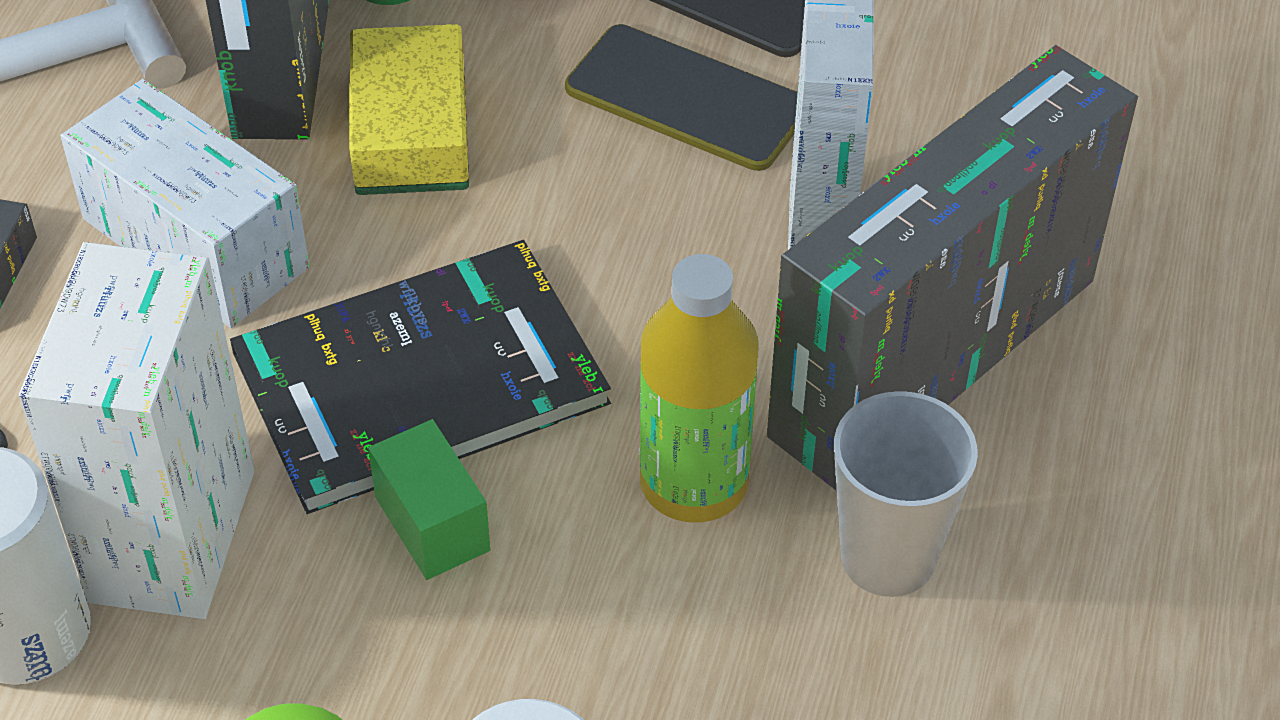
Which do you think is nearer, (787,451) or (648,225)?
(787,451)

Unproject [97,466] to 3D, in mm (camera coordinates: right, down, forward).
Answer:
(-261, 51, 1086)

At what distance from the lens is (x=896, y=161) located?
1396mm

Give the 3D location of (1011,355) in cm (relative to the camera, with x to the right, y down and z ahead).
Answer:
(21.3, -0.3, 129.8)

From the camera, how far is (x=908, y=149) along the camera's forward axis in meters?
1.402

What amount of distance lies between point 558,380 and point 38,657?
1.046 feet

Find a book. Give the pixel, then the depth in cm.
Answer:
[418,368], 127.1 cm

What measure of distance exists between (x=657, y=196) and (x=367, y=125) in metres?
0.180

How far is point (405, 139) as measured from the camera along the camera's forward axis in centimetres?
134.8

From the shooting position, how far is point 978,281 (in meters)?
1.200

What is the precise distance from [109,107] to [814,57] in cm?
41.9

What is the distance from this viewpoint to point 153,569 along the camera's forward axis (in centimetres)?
115.1

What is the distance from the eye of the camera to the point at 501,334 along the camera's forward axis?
4.223 feet

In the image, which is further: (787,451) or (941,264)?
(787,451)

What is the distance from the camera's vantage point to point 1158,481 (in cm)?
124.2

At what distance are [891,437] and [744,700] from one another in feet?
0.512

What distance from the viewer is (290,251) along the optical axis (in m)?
1.312

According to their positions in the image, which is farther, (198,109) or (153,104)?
(198,109)
